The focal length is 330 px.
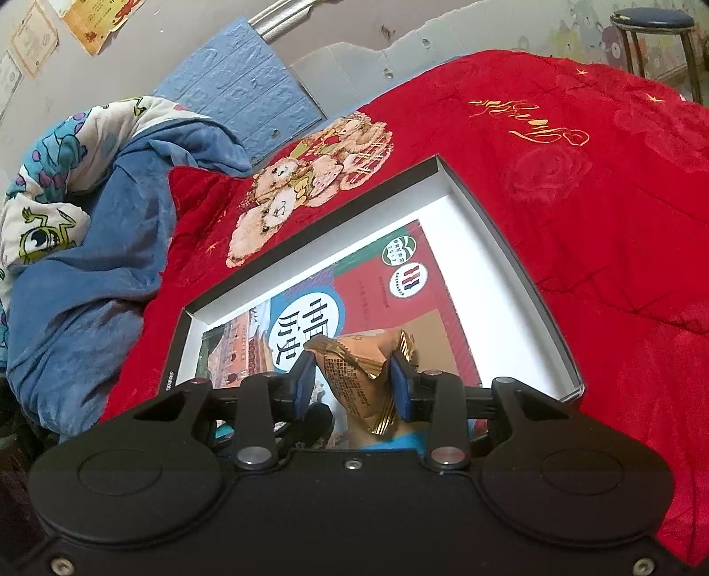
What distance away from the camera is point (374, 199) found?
278mm

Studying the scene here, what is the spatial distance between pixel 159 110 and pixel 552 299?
869mm

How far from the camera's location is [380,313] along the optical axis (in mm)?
227

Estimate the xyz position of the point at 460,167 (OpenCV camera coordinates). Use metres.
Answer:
(0.101, -0.104, 0.286)

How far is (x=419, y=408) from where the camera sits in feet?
0.301

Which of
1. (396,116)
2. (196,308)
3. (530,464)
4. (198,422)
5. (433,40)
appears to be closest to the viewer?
(530,464)

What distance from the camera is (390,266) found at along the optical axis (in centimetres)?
25.0

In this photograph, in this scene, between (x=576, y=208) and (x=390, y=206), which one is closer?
(x=576, y=208)

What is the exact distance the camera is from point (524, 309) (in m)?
0.167

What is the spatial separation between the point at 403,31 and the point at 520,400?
962 mm

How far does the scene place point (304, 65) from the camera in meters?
0.759

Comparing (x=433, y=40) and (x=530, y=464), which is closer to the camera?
(x=530, y=464)

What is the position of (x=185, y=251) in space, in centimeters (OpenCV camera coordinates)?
(-32.8, -5.5, 59.2)

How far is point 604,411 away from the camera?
0.109 m

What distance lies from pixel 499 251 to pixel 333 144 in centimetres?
42.4

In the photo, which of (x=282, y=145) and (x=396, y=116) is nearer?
(x=396, y=116)

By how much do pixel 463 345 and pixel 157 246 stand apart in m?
0.666

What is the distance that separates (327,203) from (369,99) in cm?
59.4

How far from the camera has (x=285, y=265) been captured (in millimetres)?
313

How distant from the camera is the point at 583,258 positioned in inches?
6.30

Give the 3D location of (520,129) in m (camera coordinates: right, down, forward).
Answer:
(0.166, -0.147, 0.271)

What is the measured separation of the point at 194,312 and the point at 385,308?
9.45 inches

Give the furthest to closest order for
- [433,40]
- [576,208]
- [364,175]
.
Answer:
[433,40], [364,175], [576,208]
